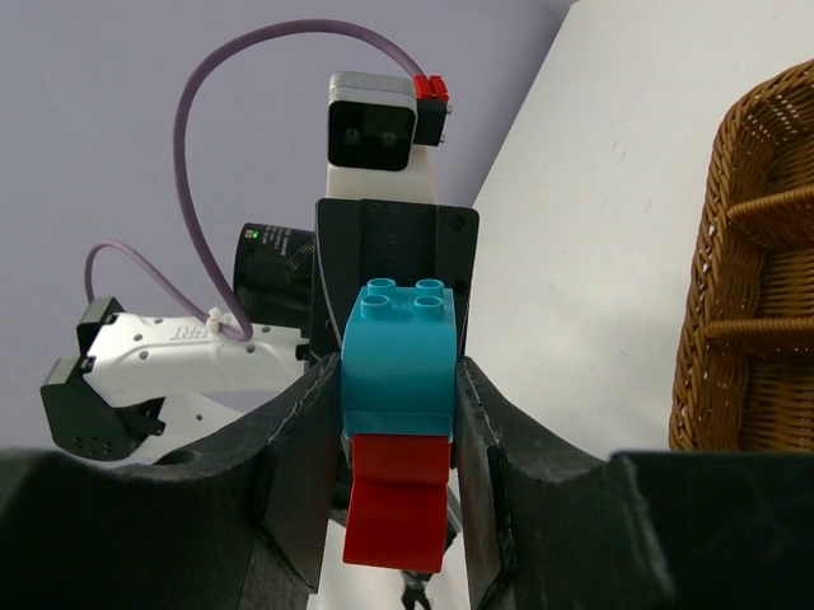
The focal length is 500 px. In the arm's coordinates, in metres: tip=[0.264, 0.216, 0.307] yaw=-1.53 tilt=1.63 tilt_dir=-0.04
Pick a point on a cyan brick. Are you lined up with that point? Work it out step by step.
Cyan brick: pixel (401, 362)
Going straight down, the gripper lands at: (399, 364)
Error right in the picture ~ 0.007 m
Error up in the picture ~ -0.005 m
Picture right, in the arm's axes = (cos(yaw), sin(yaw)) = (cos(-1.53), sin(-1.53)) = (0.041, -0.999)
Picture up, in the arm's axes = (-sin(yaw), cos(yaw)) = (0.999, 0.041)
Move = error right * picture right + error up * picture up = 0.007 * (0.041, -0.999) + (-0.005) * (0.999, 0.041) = (-0.005, -0.007) m
New position = tip + move = (0.264, 0.216) + (-0.005, -0.007) = (0.259, 0.209) m
Length of the move = sqrt((-0.005)**2 + (-0.007)**2) = 0.009 m
Lined up (within 0.02 m)? 0.009 < 0.02, so yes
